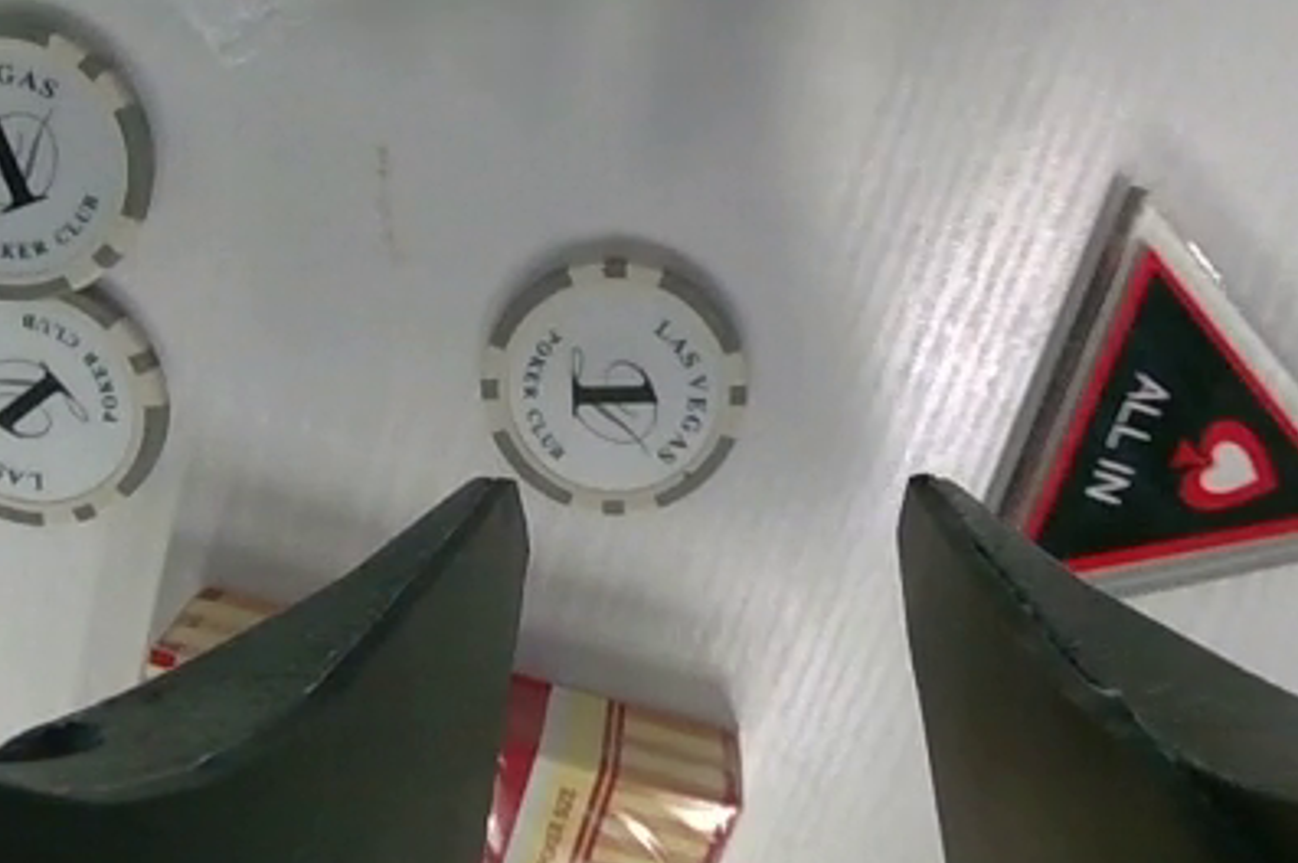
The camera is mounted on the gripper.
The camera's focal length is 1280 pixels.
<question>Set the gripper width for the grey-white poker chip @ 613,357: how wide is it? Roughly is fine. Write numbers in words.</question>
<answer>Forty millimetres.</answer>
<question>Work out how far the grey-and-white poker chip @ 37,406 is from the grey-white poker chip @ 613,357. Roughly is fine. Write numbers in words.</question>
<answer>Eighty-eight millimetres.</answer>
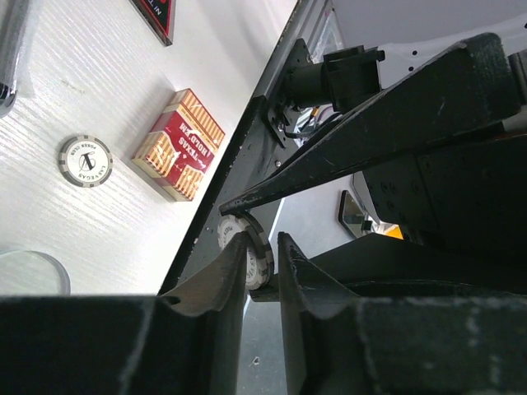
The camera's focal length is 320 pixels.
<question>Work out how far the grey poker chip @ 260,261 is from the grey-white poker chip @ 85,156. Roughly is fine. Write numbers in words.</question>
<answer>One hundred seventy-seven millimetres.</answer>
